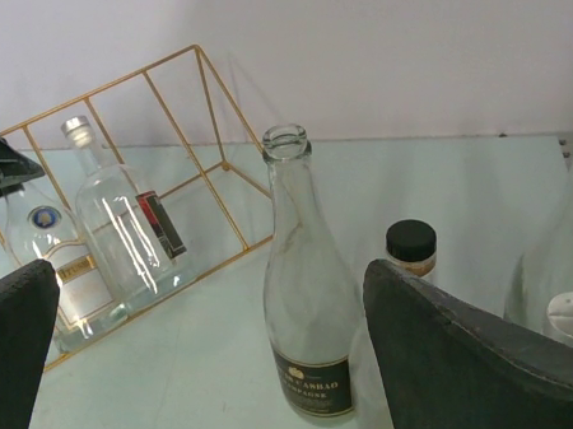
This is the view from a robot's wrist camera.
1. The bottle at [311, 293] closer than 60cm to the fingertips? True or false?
True
